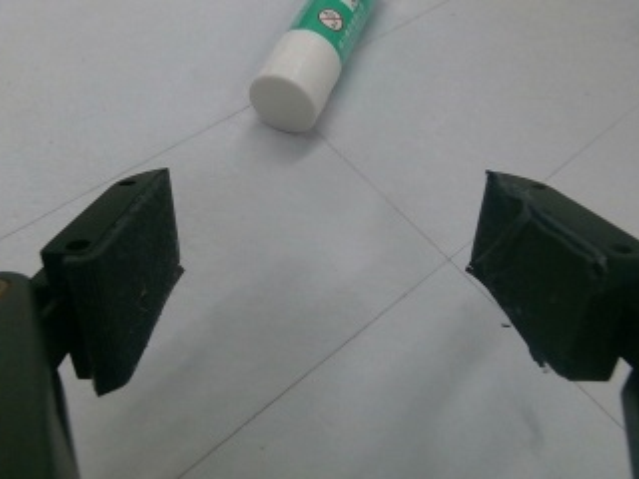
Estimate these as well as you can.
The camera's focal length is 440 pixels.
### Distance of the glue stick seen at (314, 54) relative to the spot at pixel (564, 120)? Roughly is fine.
10 cm

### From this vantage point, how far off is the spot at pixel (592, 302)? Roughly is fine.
7 cm

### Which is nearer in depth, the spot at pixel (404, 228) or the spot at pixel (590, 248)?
The spot at pixel (590, 248)

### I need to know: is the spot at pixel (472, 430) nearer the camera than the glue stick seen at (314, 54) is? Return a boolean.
True

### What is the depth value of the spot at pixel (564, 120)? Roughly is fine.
17 cm

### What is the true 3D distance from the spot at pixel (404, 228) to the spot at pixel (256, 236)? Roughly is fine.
5 cm

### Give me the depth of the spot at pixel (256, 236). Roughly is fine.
14 cm

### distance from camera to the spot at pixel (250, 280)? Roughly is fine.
13 cm

